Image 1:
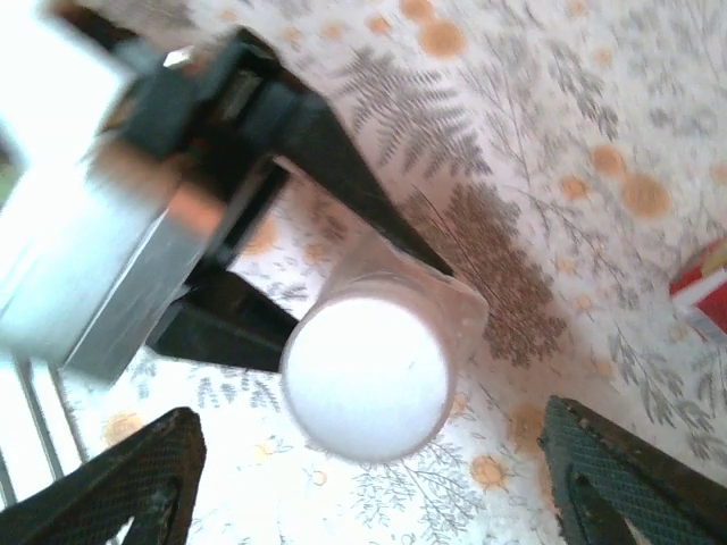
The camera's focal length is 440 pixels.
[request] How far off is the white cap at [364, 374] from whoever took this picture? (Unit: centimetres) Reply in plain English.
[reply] From where the picture was taken, the white cap at [364, 374] is about 9.3 cm away.
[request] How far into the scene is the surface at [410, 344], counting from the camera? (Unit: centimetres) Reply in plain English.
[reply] Looking through the camera, the surface at [410, 344] is about 9.3 cm away.
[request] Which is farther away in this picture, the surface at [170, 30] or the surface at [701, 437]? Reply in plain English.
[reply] In this photo, of the surface at [170, 30] and the surface at [701, 437], the more distant one is the surface at [170, 30].
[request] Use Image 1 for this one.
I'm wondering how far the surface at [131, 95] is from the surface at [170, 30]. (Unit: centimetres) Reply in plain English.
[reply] Going straight from the surface at [170, 30] to the surface at [131, 95] covers 39.0 cm.
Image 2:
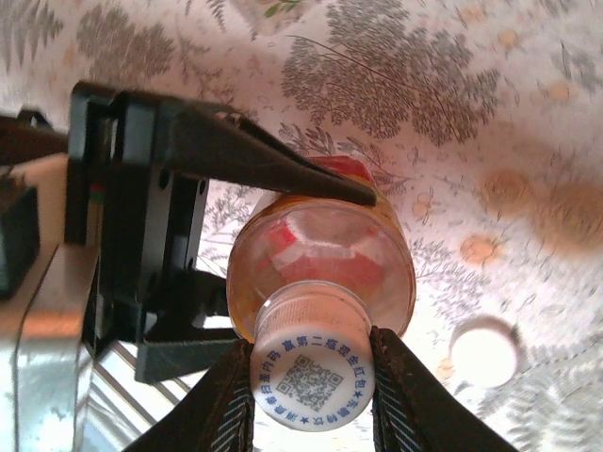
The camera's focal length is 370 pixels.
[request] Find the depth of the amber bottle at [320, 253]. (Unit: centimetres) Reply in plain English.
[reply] Measured from the camera, the amber bottle at [320, 253] is 12.1 cm away.
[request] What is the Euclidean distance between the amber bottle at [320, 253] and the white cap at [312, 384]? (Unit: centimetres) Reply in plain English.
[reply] In the real scene, the amber bottle at [320, 253] and the white cap at [312, 384] are separated by 5.3 cm, point to point.
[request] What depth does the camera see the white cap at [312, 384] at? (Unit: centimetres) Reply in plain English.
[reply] The depth of the white cap at [312, 384] is 7.3 cm.
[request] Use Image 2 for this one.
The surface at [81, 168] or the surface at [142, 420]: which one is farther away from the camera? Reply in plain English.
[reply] Between the surface at [142, 420] and the surface at [81, 168], the one that lies farther from the camera is the surface at [142, 420].
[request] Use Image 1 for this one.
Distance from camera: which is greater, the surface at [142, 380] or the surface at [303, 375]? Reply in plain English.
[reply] As for the surface at [142, 380] and the surface at [303, 375], the farther away is the surface at [142, 380].
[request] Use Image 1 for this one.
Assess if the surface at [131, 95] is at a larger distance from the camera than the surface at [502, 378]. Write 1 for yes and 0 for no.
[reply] 0
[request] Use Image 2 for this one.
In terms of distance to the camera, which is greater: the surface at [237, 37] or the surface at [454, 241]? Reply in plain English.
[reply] Measured from the camera, the farther of the surface at [237, 37] and the surface at [454, 241] is the surface at [237, 37].
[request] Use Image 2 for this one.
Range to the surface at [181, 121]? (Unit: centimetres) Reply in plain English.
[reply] The surface at [181, 121] is at a depth of 10.8 cm.
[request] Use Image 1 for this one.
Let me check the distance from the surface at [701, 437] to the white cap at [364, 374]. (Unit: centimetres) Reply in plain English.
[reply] Taking depth into account, the surface at [701, 437] and the white cap at [364, 374] are 30.6 cm apart.
